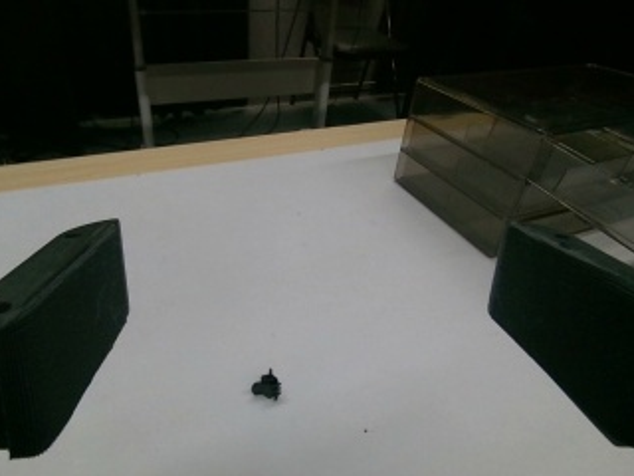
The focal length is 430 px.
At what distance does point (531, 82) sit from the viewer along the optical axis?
0.420m

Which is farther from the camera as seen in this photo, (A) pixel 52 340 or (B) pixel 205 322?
(B) pixel 205 322

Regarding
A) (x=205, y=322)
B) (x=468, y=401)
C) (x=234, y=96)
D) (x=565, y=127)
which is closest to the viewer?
(x=468, y=401)

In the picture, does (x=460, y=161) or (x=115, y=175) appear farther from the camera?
(x=115, y=175)

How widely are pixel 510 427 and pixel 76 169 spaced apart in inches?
17.48

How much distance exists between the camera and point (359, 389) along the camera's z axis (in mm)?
244

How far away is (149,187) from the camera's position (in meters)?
0.390

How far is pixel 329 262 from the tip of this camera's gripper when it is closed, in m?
0.216

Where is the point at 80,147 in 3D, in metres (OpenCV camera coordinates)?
(-1.029, -0.392, 1.782)

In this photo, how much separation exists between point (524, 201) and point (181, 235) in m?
0.259

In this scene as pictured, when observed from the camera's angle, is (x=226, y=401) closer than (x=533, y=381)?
Yes

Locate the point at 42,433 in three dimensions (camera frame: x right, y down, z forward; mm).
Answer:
(-43, 31, 64)

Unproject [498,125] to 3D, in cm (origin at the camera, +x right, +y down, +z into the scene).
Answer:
(13.0, -8.1, 32.2)

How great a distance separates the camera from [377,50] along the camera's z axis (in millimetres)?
1928

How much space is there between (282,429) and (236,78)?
1679mm

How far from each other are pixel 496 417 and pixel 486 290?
10.6cm

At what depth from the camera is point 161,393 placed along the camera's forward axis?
0.225m

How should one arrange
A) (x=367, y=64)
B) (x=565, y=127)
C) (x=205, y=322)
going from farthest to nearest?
(x=367, y=64)
(x=565, y=127)
(x=205, y=322)

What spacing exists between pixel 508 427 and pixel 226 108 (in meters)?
2.338

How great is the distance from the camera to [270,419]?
0.222m

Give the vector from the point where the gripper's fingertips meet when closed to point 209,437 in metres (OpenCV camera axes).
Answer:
(-0.054, 0.092, 0.096)

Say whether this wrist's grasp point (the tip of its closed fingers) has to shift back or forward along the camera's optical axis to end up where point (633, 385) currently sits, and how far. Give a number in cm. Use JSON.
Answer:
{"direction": "back", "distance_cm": 4.1}

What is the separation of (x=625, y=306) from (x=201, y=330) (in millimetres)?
230

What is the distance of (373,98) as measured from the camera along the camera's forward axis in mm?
2651

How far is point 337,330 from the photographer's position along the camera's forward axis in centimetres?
27.7

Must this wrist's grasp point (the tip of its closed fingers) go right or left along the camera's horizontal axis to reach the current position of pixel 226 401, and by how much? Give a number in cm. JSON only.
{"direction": "left", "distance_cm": 4.9}

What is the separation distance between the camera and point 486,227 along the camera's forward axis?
0.349m
